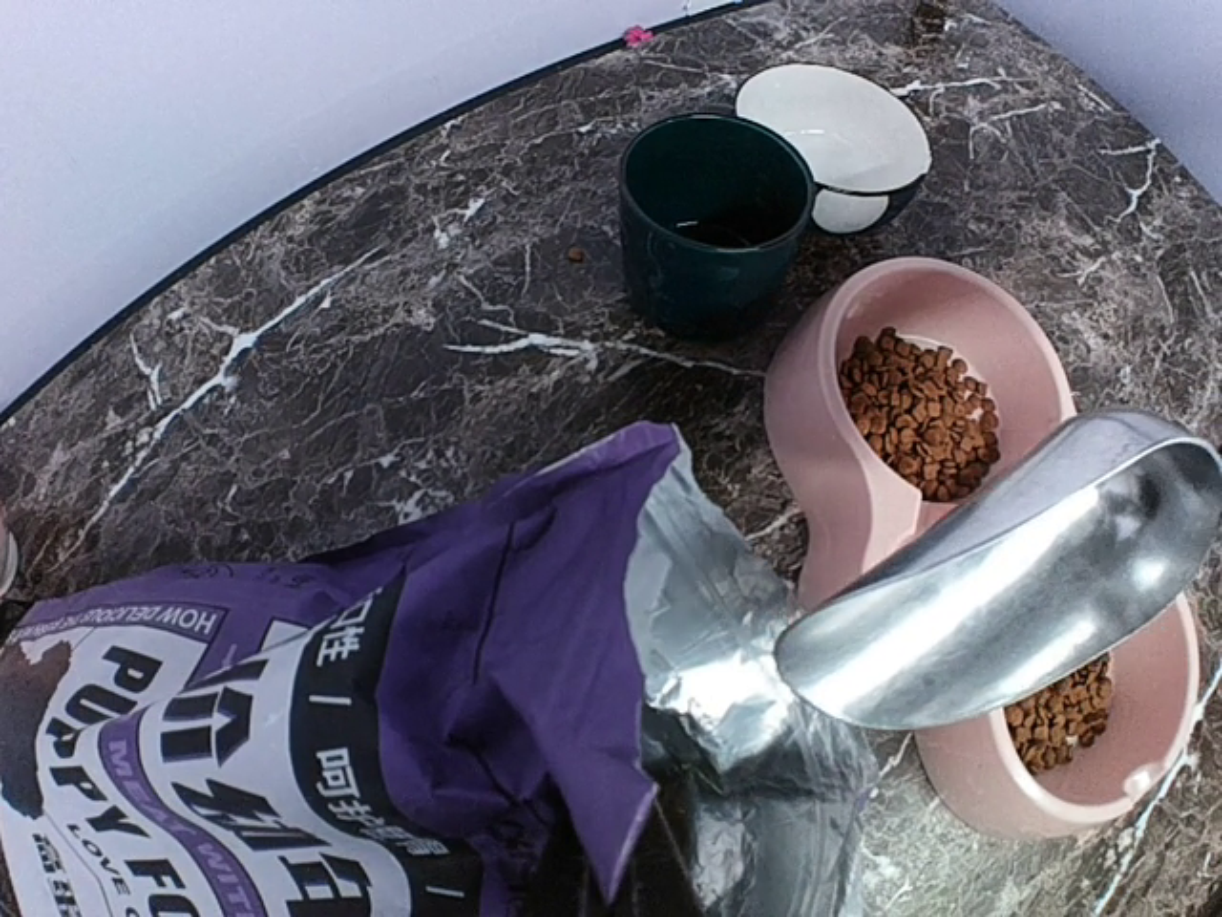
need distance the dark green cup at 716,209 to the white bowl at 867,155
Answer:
About 105 mm.
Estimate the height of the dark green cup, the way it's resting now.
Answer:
About 85 mm.
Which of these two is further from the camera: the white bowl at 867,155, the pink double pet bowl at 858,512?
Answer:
The white bowl.
